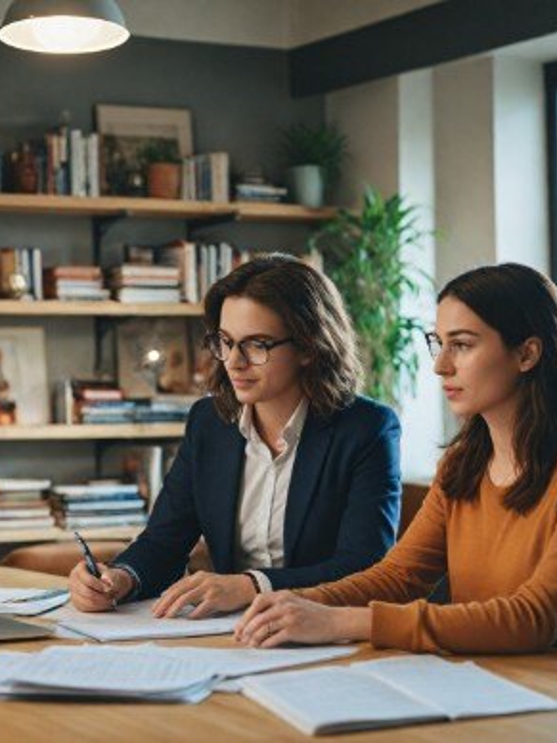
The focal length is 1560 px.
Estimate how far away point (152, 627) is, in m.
2.297
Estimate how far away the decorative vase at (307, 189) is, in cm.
621.5
